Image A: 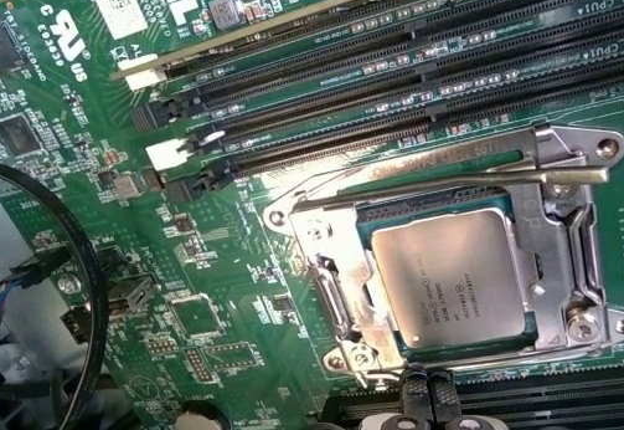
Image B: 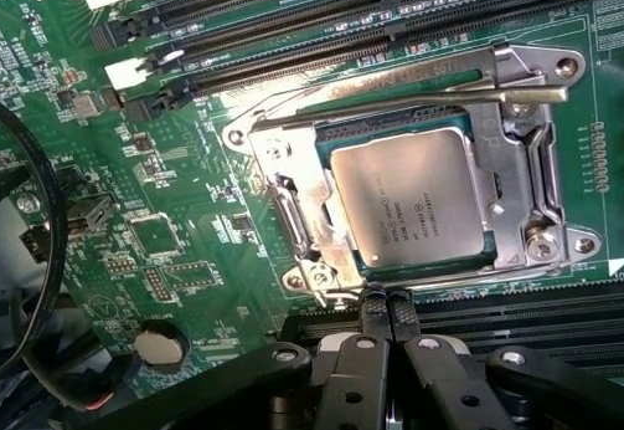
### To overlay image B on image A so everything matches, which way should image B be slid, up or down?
down

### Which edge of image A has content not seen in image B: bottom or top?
top

